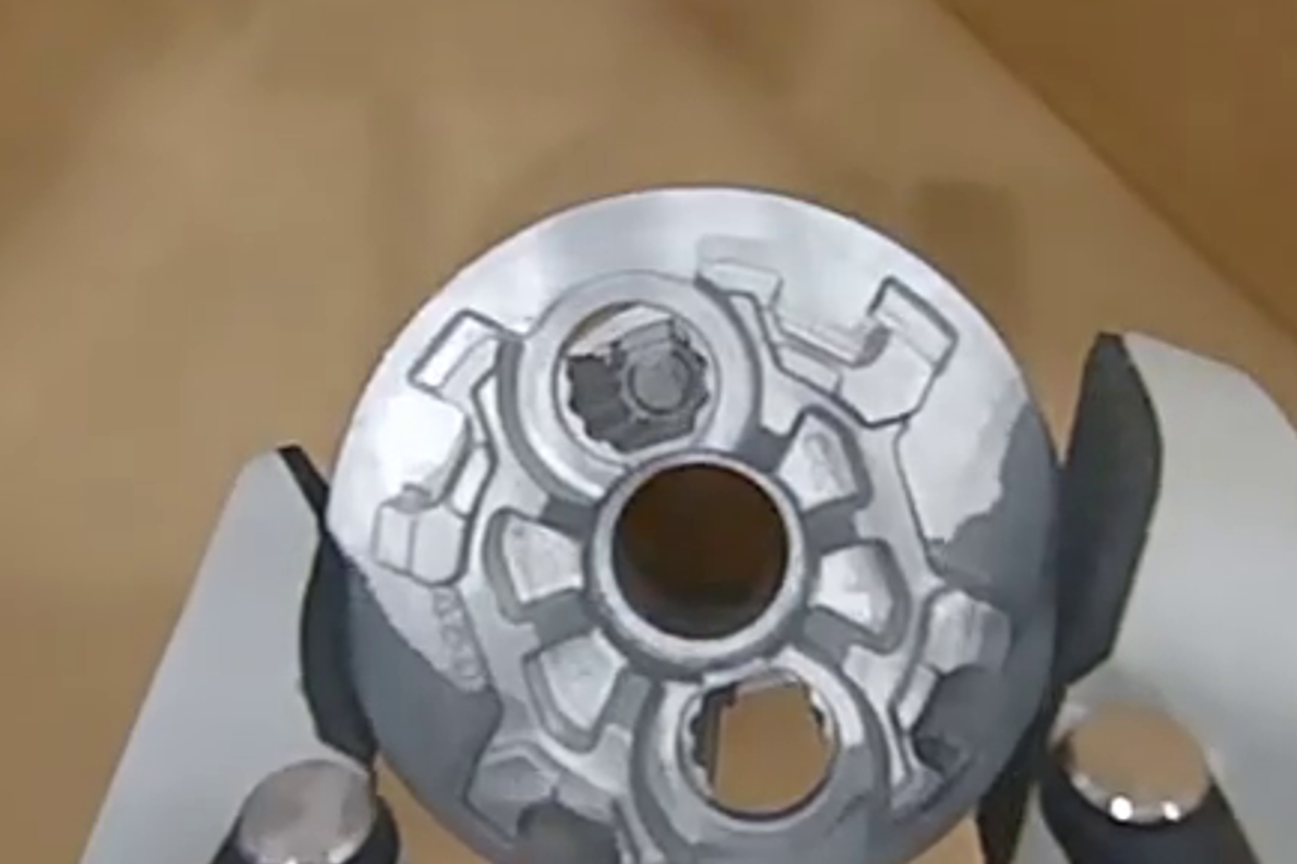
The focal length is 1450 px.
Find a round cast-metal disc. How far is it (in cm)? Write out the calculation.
Position in the image: (700, 587)
Edge pixels: (345, 554), (1050, 554)
Span in pixels = 1050 - 345 = 705 px
Physical span: about 5.4 cm
Distance from the camera = focal length * physical span / span in pixels = 1450 * 5.4 / 705 = 11.1 cm
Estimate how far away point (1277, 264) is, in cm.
16.1
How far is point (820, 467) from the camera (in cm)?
10.9
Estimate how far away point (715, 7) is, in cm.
16.7
